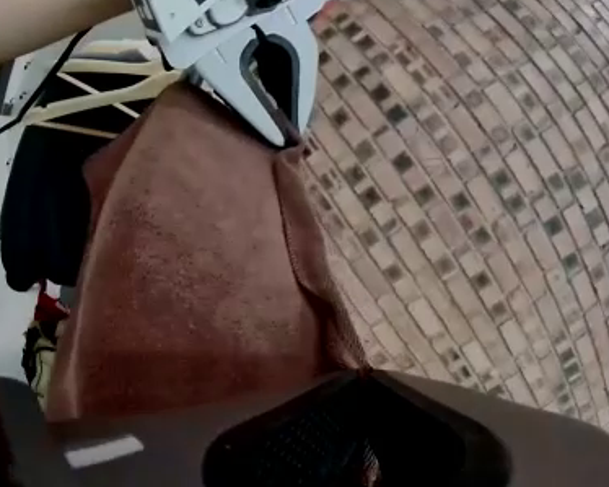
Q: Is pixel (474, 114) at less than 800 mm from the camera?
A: yep
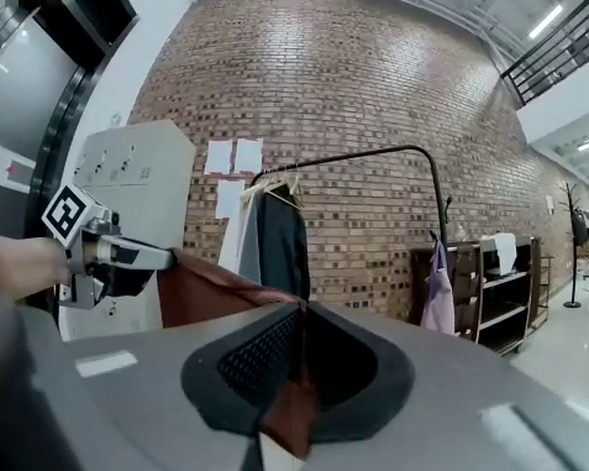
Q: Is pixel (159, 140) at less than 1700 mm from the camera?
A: yep
